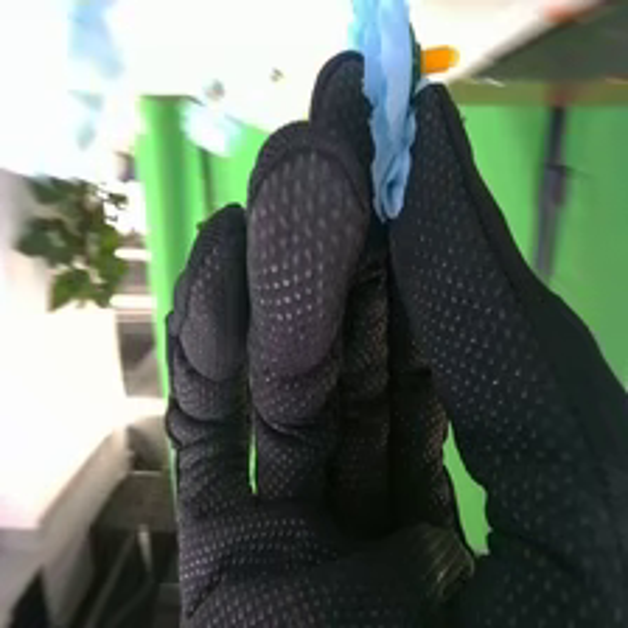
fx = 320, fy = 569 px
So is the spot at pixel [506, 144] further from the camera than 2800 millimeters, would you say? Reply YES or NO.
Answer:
NO.
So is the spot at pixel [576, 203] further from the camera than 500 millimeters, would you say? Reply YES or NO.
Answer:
YES.
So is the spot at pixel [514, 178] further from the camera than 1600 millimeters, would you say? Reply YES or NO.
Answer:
NO.
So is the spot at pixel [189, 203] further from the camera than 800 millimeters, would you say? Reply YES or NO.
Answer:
YES.
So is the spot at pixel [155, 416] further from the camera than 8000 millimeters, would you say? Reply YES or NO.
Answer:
NO.
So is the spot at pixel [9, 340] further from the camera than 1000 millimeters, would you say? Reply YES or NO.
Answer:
YES.
